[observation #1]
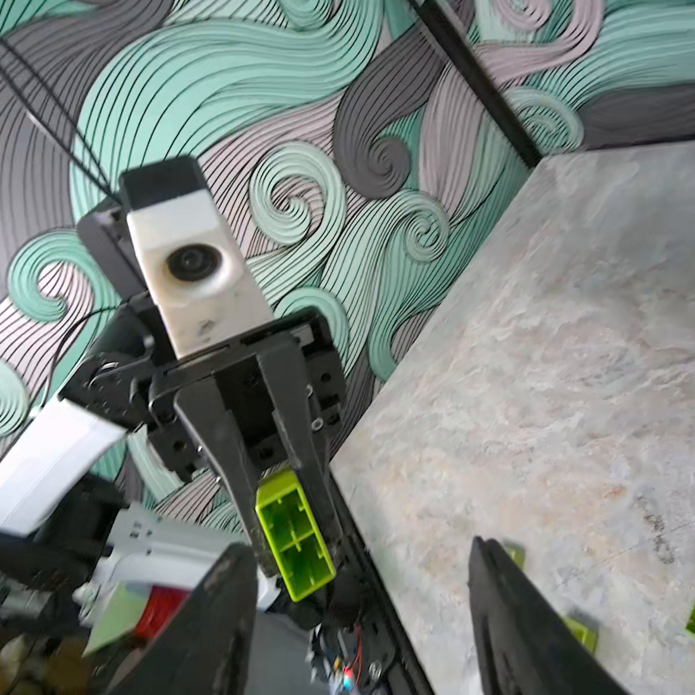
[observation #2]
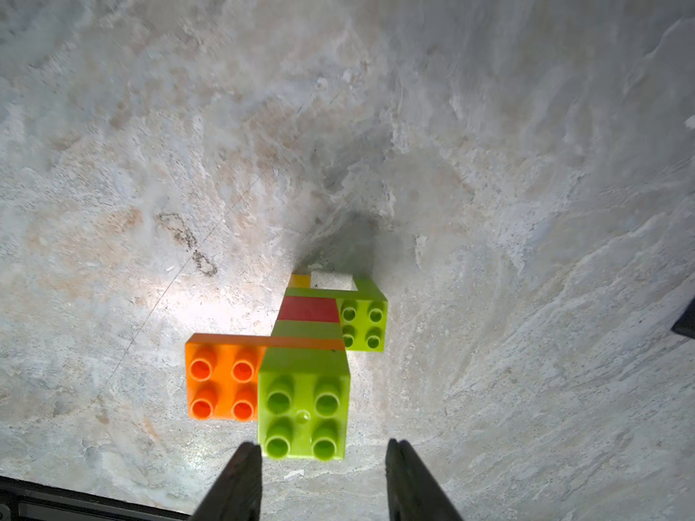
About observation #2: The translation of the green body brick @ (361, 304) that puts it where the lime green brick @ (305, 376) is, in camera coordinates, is 33 millimetres to the left, 20 millimetres down and 83 millimetres back.
